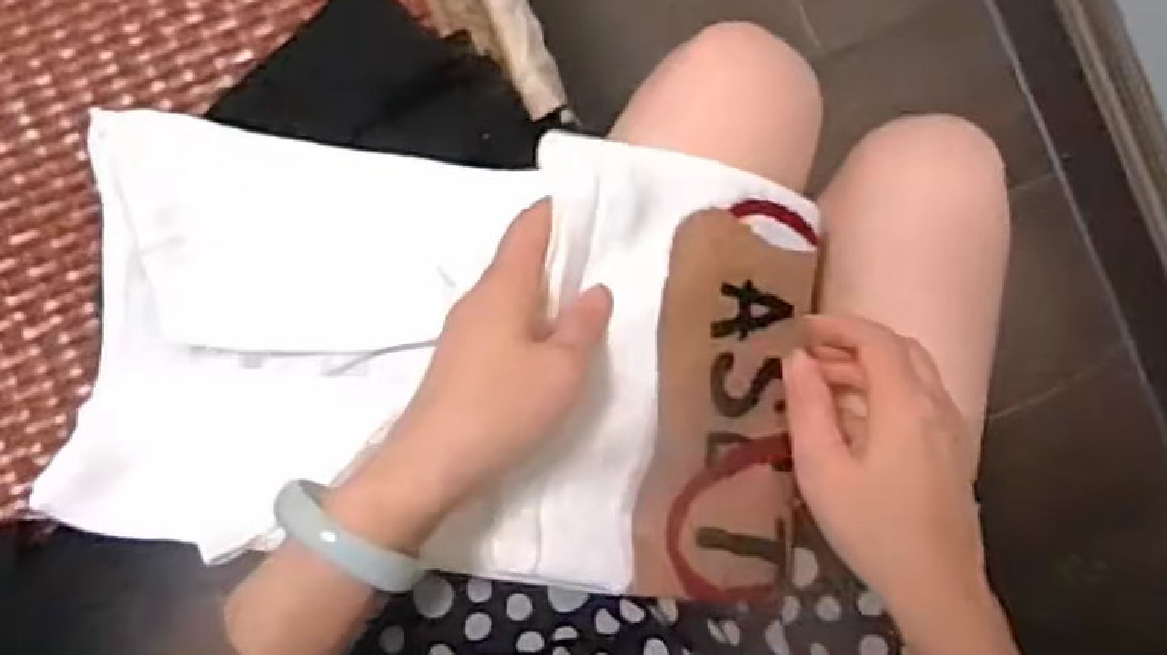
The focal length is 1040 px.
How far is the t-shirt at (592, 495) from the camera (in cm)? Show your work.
Endpoints: (127, 202), (818, 272)
True size ~ 31.5 cm
Apparent size = sqrt((818 - 127)**2 + (272 - 202)**2) = 695 px
Distance from the camera = focal length * true size / apparent size = 1040 * 31.5 / 695 = 47.1 cm
